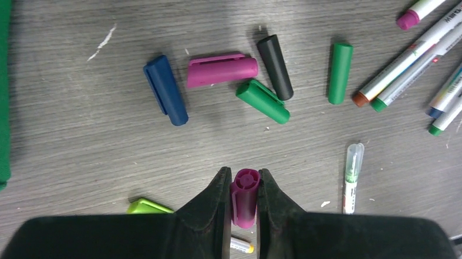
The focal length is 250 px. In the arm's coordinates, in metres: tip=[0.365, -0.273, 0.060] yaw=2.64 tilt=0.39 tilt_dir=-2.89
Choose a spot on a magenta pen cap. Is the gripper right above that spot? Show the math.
Magenta pen cap: pixel (218, 70)
Going straight down, the gripper lands at: (226, 136)
Error right in the image ≈ -0.006 m
Error up in the image ≈ 0.053 m
Image right, in the arm's axes = (cos(yaw), sin(yaw)) = (cos(2.64), sin(2.64)) = (-0.877, 0.481)
Image up, in the arm's axes = (-sin(yaw), cos(yaw)) = (-0.481, -0.877)
Move = error right × image right + error up × image up = -0.006 × (-0.877, 0.481) + 0.053 × (-0.481, -0.877) = (-0.020, -0.049) m
New position = tip + move = (0.365, -0.273) + (-0.020, -0.049) = (0.345, -0.322) m
Distance to move = √((-0.020)² + (-0.049)²) = 0.053 m
Lined up (within 0.02 m)? 0.053 ≥ 0.02, so no
